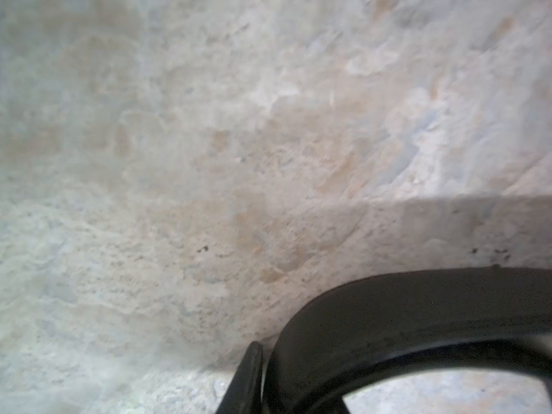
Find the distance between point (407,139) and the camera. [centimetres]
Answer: It's about 7.8 centimetres away.
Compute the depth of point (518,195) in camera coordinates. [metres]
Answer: Its depth is about 0.080 metres.
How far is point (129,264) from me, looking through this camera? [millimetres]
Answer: Its depth is about 87 millimetres.
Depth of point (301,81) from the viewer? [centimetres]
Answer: Depth: 7.6 centimetres.
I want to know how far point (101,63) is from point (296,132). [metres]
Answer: The distance is about 0.065 metres.
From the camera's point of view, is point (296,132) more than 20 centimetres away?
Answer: no
